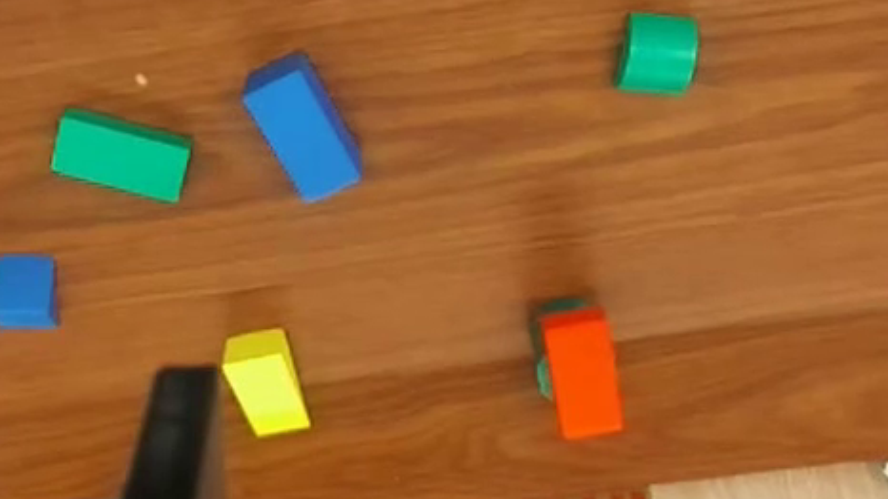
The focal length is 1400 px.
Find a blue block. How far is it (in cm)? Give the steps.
Position in the image: (288, 103)
Edges: (267, 65), (339, 190)
Size in pixels = √((339 - 267)² + (190 - 65)²) = 144 px
Physical size ≈ 6.4 cm
Depth = focal length · physical size / size in pixels = 1400 · 6.4 / 144 = 62.2 cm
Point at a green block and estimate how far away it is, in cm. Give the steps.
Position in the image: (119, 155)
Edges: (56, 138), (185, 172)
Size in pixels = √((185 - 56)² + (172 - 138)²) = 133 px
Physical size ≈ 6.2 cm
Depth = focal length · physical size / size in pixels = 1400 · 6.2 / 133 = 65.3 cm
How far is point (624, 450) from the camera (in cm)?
73.0
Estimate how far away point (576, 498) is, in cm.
75.1
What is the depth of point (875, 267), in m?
0.674
